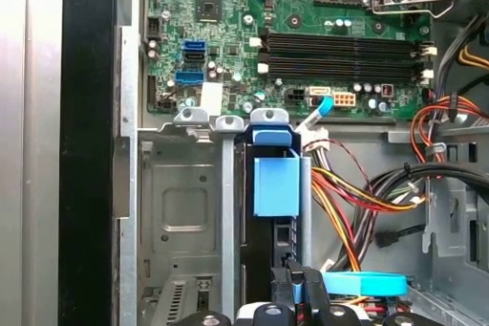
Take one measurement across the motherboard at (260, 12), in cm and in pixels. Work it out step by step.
True size ≈ 22.4 cm
Edge pixels: (148, 12), (420, 12)
Size in pixels = 420 − 148 = 272 px
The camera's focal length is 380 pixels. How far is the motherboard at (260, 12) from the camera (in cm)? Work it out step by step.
Depth = focal length × true size ÷ size in pixels = 380 × 22.4 ÷ 272 = 31.3 cm
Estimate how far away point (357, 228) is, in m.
0.27
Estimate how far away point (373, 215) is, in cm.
28.3
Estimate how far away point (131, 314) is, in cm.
14.7
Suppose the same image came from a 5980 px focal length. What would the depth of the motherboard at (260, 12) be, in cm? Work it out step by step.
Depth = focal length × true size ÷ size in pixels = 5980 × 22.4 ÷ 272 = 492.5 cm
